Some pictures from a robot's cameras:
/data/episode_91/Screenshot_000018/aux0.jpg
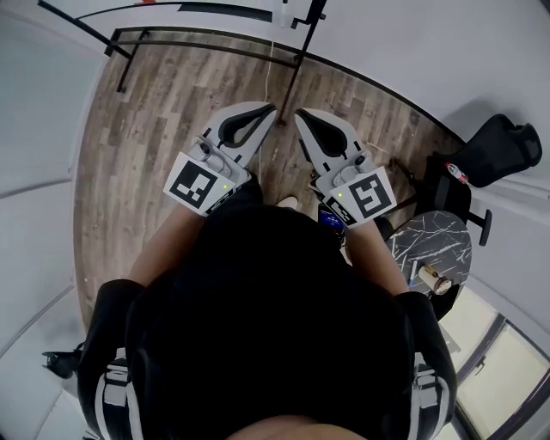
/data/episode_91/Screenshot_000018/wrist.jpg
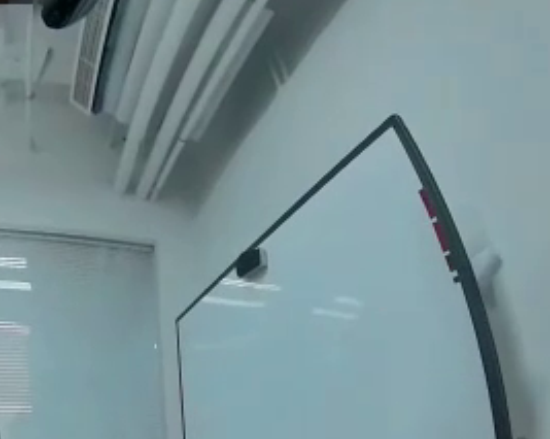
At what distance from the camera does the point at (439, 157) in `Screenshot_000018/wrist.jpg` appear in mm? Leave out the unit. 894
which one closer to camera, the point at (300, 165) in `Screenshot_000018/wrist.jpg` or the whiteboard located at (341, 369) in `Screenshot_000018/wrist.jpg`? whiteboard located at (341, 369) in `Screenshot_000018/wrist.jpg`
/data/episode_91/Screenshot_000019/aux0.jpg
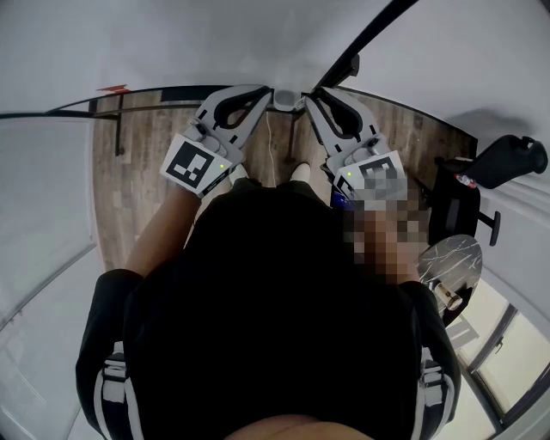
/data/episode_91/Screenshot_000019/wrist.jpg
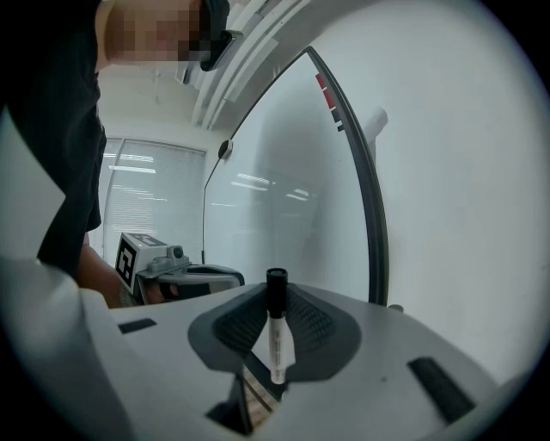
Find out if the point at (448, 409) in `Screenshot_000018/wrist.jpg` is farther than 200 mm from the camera Yes.
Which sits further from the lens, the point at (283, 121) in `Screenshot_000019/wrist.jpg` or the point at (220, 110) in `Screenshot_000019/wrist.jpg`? point at (220, 110) in `Screenshot_000019/wrist.jpg`
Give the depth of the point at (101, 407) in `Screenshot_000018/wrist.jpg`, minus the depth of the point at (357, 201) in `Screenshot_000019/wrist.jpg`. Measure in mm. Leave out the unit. 1064
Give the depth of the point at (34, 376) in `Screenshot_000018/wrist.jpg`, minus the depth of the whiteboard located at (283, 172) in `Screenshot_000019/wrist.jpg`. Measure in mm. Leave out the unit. 850
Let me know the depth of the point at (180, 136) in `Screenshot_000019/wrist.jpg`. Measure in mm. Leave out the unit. 1244
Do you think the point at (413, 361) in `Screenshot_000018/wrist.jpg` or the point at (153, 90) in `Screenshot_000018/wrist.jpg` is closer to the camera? point at (413, 361) in `Screenshot_000018/wrist.jpg`
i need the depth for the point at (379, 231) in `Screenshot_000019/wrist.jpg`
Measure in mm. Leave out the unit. 119
